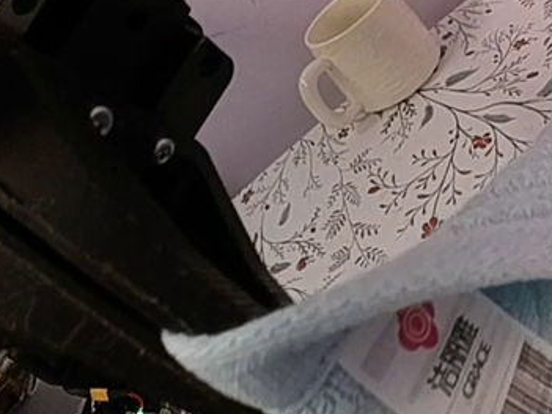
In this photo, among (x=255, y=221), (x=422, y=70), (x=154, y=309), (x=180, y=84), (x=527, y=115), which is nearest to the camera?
(x=154, y=309)

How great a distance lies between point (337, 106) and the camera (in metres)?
0.476

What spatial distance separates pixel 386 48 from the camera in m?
0.427

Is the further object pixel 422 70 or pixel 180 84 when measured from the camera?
pixel 422 70

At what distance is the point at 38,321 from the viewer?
77 mm

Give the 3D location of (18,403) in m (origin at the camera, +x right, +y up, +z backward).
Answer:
(-0.380, -0.280, -0.685)

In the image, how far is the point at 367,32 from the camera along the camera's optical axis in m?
0.419

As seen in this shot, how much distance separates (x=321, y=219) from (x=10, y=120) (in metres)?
0.368

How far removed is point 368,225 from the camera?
38.9 centimetres

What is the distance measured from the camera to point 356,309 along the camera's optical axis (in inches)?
2.63

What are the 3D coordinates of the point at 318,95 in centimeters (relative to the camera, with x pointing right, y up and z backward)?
(3.6, 9.6, -45.2)

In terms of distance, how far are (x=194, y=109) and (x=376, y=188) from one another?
0.969 feet

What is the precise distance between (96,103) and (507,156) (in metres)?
0.302

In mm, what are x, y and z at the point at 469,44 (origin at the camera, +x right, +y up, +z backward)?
(170, 146, -442)

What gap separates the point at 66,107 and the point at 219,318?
42 mm

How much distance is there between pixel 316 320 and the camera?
0.066 m

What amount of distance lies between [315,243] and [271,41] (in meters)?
0.253

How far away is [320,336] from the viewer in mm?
67

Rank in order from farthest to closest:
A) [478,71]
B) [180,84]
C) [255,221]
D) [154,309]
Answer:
1. [255,221]
2. [478,71]
3. [180,84]
4. [154,309]

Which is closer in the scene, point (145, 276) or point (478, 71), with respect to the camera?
point (145, 276)

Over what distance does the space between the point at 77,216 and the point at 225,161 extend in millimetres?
556

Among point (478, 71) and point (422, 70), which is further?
point (422, 70)

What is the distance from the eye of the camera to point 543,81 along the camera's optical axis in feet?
1.138
